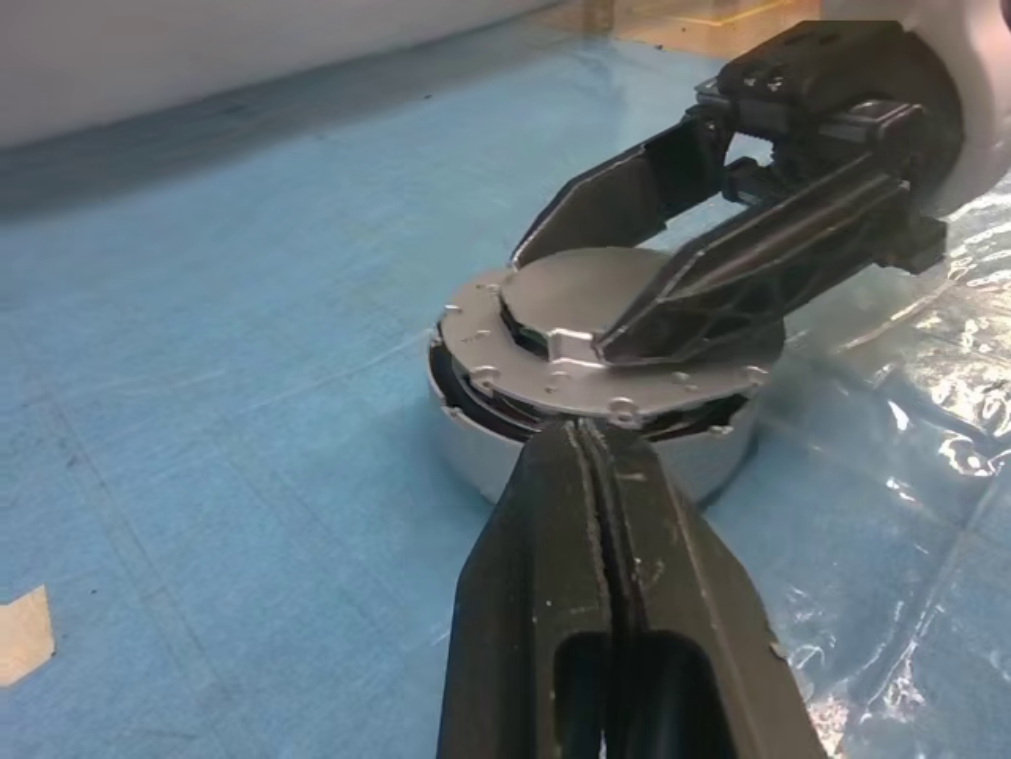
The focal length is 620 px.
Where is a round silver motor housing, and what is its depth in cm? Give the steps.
Pixel: (514, 364)
Endpoints: (428, 374), (766, 374)
Span in pixels = 766 - 428 = 338 px
Actual span: about 8.5 cm
Depth = focal length * actual span / span in pixels = 620 * 8.5 / 338 = 15.6 cm
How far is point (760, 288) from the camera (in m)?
0.135
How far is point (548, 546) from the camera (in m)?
0.066
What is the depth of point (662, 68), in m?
0.535
